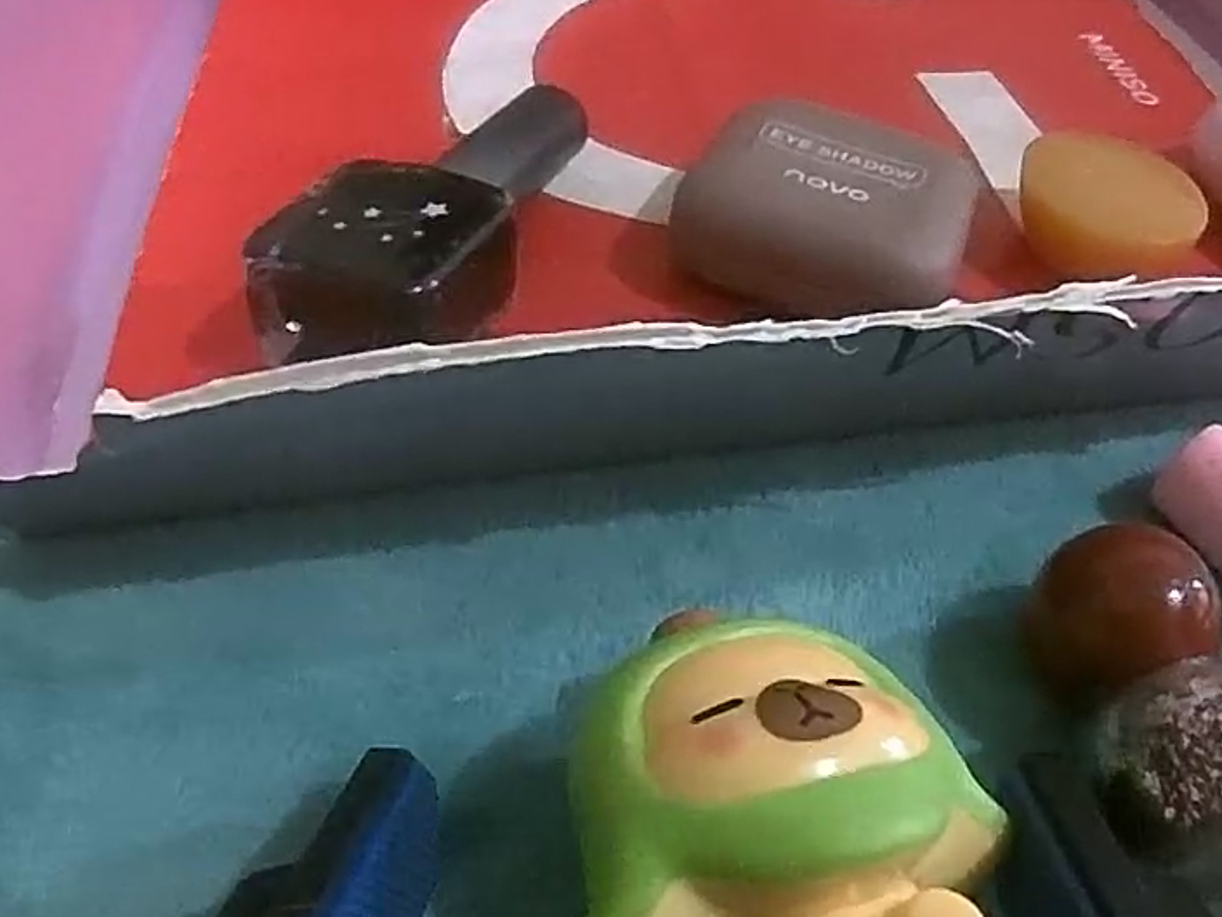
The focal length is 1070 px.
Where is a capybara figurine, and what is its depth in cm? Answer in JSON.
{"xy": [780, 841], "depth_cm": 9.0}
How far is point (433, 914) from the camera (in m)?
0.12
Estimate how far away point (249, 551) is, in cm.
14.3
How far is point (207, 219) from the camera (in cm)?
18.6
